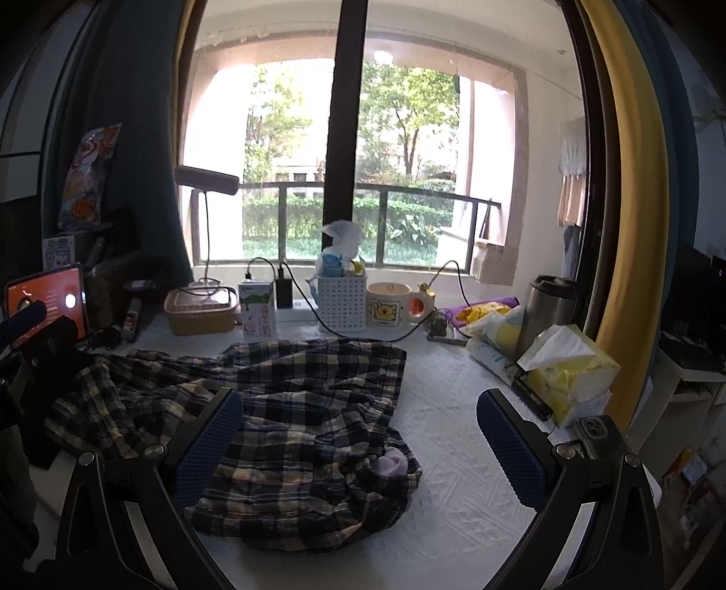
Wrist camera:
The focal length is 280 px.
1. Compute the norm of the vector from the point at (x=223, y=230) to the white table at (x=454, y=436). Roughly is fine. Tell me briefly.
2240 millimetres or so.
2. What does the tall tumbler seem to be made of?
Metal, likely stainless steel
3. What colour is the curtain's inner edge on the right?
It is yellow.
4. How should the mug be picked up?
Grip its handle, keep it upright
